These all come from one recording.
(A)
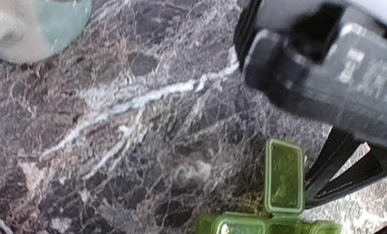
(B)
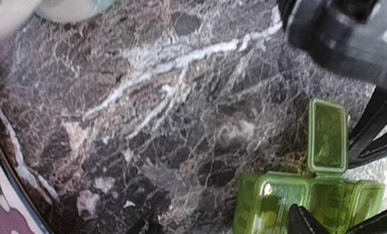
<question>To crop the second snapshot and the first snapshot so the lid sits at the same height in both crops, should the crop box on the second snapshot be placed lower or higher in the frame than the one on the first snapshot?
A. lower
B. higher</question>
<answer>B</answer>
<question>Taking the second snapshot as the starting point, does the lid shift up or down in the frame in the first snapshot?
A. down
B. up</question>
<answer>A</answer>
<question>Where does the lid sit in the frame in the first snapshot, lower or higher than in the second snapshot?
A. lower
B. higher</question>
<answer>A</answer>
